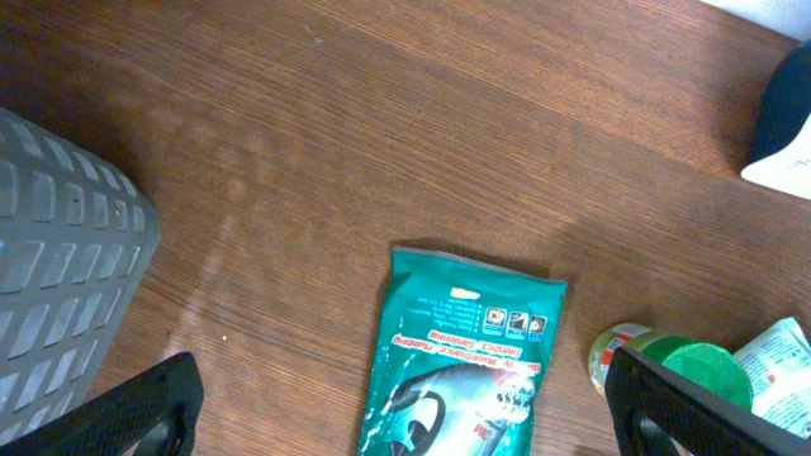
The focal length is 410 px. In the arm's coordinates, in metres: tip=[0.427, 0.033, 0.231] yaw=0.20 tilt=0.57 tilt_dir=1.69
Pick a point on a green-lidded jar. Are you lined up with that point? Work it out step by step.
Green-lidded jar: pixel (691, 356)
Where the gripper would land: (390, 303)
Error right in the picture ~ 0.188 m
Error up in the picture ~ -0.028 m
Picture right, in the arm's axes = (cos(yaw), sin(yaw)) = (cos(0.20), sin(0.20)) = (0.980, 0.199)
Picture up, in the arm's axes = (-sin(yaw), cos(yaw)) = (-0.199, 0.980)
Move = error right * picture right + error up * picture up = 0.188 * (0.980, 0.199) + (-0.028) * (-0.199, 0.980) = (0.190, 0.010) m
Target = tip + move = (0.427, 0.033) + (0.190, 0.010) = (0.617, 0.043) m
Length of the move = sqrt(0.190**2 + 0.010**2) = 0.190 m
Lined up (within 0.02 m)? 0.190 >= 0.02, so no
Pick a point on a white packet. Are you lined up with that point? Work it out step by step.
White packet: pixel (773, 359)
Where the gripper would land: (390, 303)
Error right in the picture ~ 0.298 m
Error up in the picture ~ -0.041 m
Picture right, in the arm's axes = (cos(yaw), sin(yaw)) = (cos(0.20), sin(0.20)) = (0.980, 0.199)
Picture up, in the arm's axes = (-sin(yaw), cos(yaw)) = (-0.199, 0.980)
Move = error right * picture right + error up * picture up = 0.298 * (0.980, 0.199) + (-0.041) * (-0.199, 0.980) = (0.300, 0.019) m
Target = tip + move = (0.427, 0.033) + (0.300, 0.019) = (0.727, 0.052) m
Length of the move = sqrt(0.300**2 + 0.019**2) = 0.301 m
Lined up (within 0.02 m)? 0.301 >= 0.02, so no
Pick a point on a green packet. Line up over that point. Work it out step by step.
Green packet: pixel (472, 312)
Where the gripper would land: (390, 303)
Error right in the picture ~ 0.061 m
Error up in the picture ~ -0.006 m
Picture right, in the arm's axes = (cos(yaw), sin(yaw)) = (cos(0.20), sin(0.20)) = (0.980, 0.199)
Picture up, in the arm's axes = (-sin(yaw), cos(yaw)) = (-0.199, 0.980)
Move = error right * picture right + error up * picture up = 0.061 * (0.980, 0.199) + (-0.006) * (-0.199, 0.980) = (0.061, 0.006) m
Target = tip + move = (0.427, 0.033) + (0.061, 0.006) = (0.488, 0.039) m
Length of the move = sqrt(0.061**2 + 0.006**2) = 0.061 m
Lined up already (within 0.02 m)? 0.061 >= 0.02, so no
